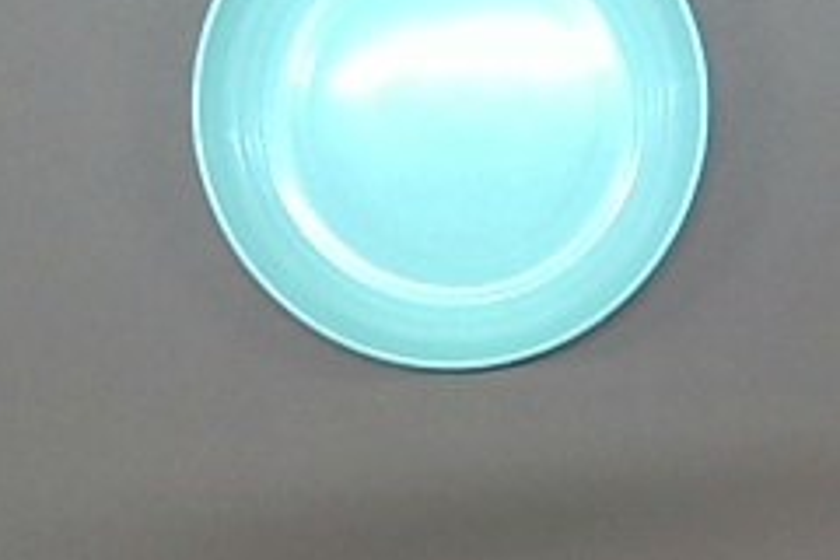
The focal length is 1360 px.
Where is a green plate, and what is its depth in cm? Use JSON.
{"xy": [453, 103], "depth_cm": 53.7}
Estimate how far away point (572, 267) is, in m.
0.539
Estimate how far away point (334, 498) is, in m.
0.563
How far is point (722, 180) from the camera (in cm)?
54.3
